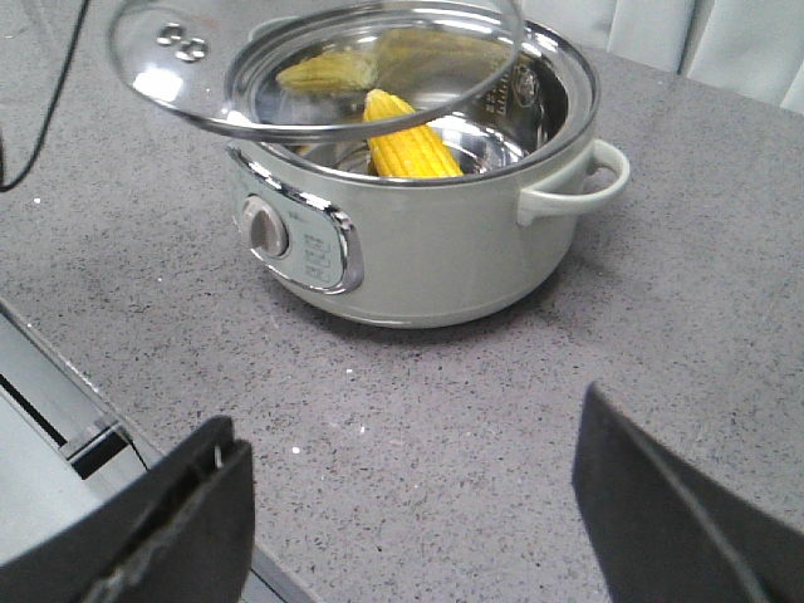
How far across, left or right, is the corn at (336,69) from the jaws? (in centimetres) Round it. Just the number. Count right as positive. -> -5
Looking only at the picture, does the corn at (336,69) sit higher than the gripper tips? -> yes
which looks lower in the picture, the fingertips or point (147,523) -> point (147,523)
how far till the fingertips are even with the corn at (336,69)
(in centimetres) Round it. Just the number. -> 41
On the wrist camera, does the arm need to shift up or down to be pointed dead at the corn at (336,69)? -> up
